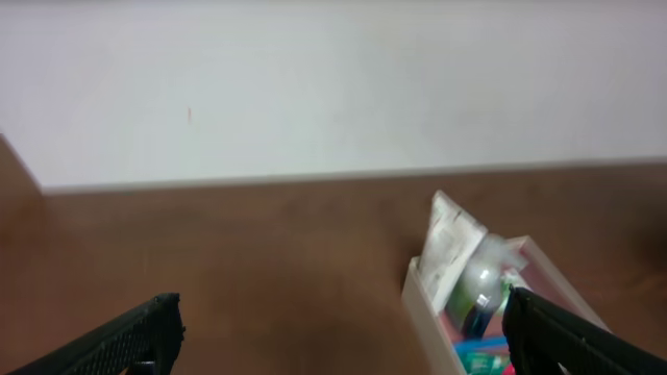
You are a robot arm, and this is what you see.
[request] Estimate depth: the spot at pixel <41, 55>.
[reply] about 552 mm
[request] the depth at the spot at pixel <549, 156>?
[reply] about 787 mm
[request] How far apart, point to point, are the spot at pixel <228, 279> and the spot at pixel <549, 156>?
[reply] about 751 mm
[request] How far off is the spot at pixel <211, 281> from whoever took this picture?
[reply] about 556 mm
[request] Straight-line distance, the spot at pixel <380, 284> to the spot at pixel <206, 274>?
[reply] about 291 mm
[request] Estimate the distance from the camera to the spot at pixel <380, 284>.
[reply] about 553 mm
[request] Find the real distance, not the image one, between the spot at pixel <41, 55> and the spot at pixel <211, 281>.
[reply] about 466 mm
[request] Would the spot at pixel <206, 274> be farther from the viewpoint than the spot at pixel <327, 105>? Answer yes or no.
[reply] no
